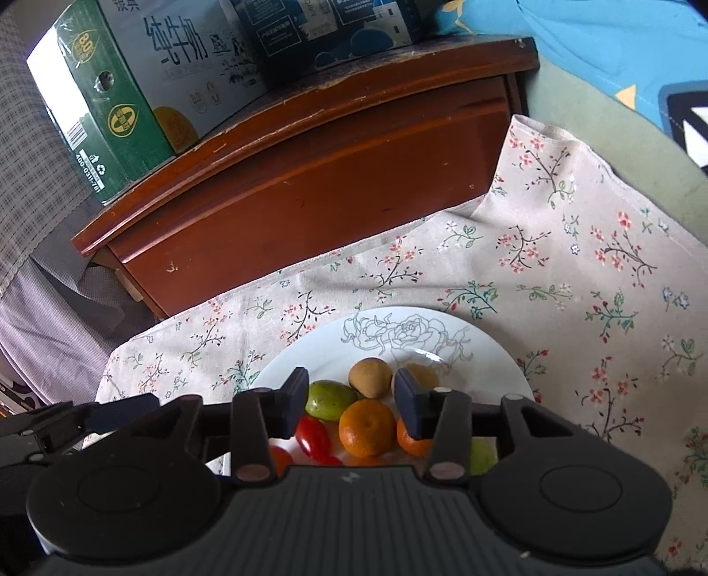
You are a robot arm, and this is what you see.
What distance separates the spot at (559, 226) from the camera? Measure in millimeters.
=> 231 millimeters.
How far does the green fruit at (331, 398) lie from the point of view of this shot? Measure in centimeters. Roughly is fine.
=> 20 centimeters.
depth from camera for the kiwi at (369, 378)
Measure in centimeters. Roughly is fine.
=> 20 centimeters.
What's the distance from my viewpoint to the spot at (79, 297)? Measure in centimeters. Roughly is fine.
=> 41 centimeters.
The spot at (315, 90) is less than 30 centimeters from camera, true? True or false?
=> True.
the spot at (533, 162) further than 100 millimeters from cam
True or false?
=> True.
